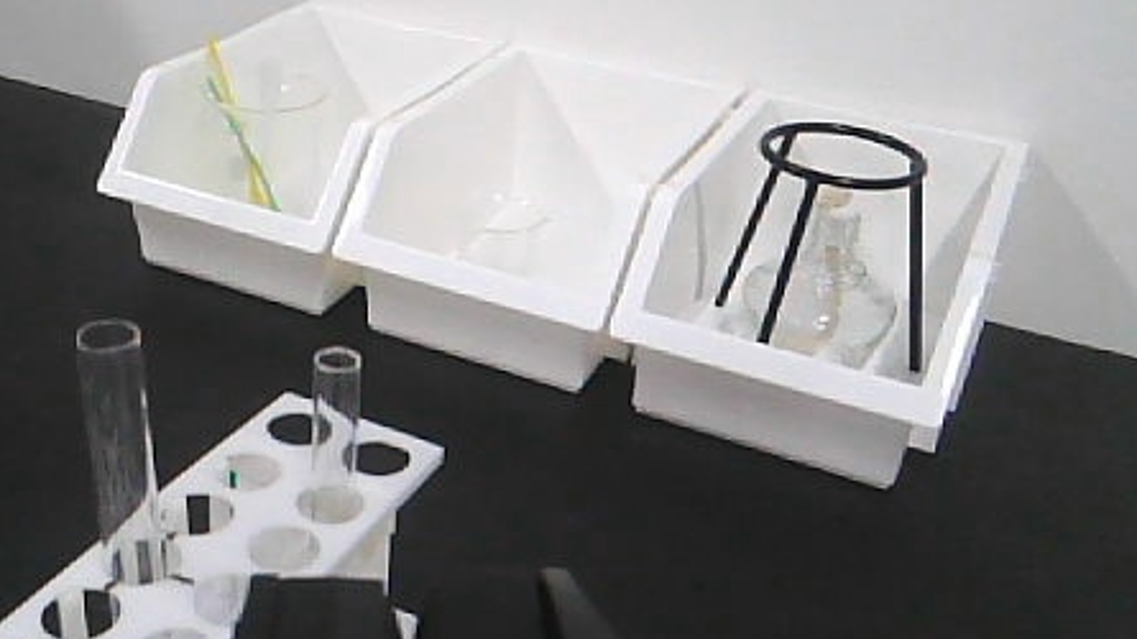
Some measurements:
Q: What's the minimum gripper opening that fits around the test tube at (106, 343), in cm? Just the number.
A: 1.8
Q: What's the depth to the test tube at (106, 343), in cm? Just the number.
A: 36.0
